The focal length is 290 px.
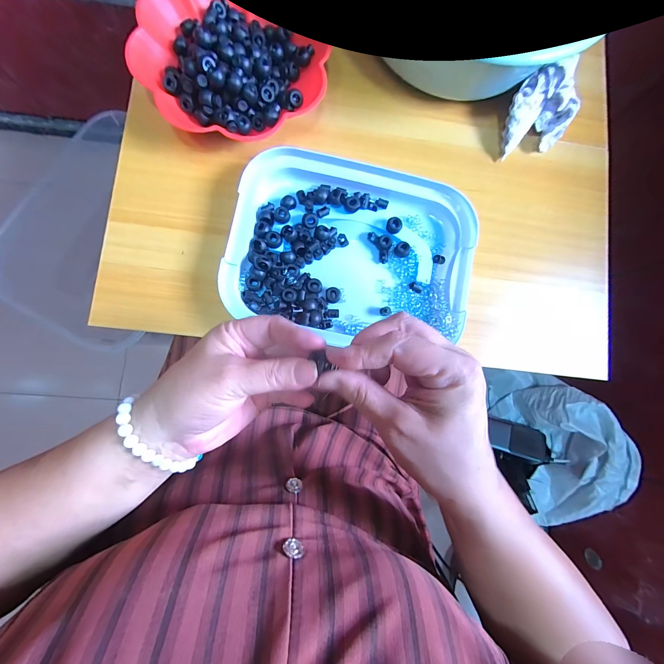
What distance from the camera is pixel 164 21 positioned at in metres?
0.34

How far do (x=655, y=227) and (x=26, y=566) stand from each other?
1.22 metres

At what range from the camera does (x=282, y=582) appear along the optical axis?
176mm

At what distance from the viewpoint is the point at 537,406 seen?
0.54 m

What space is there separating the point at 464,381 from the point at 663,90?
114.2cm

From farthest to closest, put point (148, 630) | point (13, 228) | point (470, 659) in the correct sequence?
point (13, 228) → point (470, 659) → point (148, 630)

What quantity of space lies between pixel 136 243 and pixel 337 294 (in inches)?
9.18

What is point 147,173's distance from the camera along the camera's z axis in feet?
1.12

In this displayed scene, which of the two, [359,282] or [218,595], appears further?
[359,282]

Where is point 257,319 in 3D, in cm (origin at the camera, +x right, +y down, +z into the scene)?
(-5.4, -0.9, 21.1)

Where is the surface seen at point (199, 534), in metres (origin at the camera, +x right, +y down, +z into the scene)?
(-0.086, 0.131, 0.190)

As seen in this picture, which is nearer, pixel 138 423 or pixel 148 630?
pixel 148 630

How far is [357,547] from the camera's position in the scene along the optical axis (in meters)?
0.21

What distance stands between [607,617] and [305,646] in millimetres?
250

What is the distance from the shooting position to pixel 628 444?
0.50 metres

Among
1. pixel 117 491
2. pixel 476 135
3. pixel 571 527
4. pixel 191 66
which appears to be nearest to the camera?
pixel 117 491

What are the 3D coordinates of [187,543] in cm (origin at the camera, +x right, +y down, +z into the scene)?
(-8.9, 13.1, 18.1)

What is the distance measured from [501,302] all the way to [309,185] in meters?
0.36

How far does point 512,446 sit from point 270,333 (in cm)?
55.1

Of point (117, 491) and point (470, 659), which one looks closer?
point (470, 659)

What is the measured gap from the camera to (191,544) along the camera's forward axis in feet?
0.59

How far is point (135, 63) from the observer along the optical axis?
31.3cm

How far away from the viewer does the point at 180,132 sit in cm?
35.0
